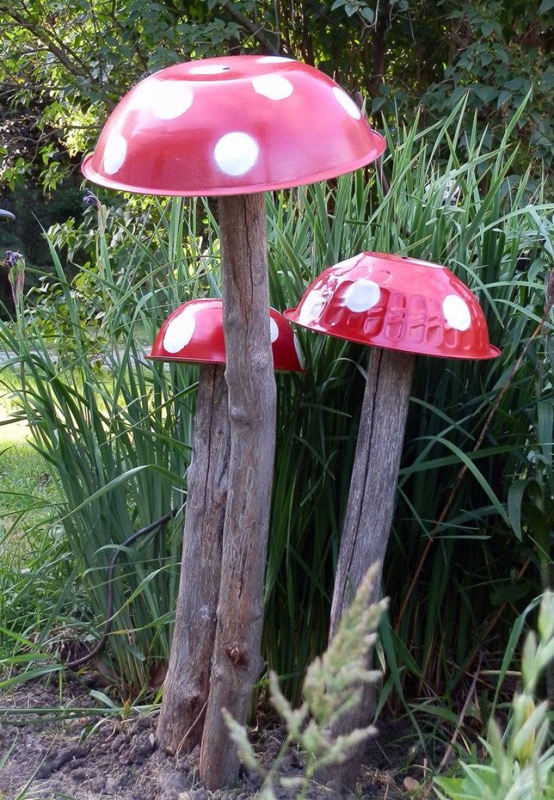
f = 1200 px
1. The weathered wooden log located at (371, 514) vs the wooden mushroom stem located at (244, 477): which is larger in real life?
the wooden mushroom stem
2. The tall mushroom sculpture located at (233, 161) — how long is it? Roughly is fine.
0.9 m
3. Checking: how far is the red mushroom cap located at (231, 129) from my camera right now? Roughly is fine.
1.4 m
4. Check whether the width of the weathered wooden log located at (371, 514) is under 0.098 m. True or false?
true
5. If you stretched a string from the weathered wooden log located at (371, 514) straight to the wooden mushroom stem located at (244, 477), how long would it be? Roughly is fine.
0.2 m
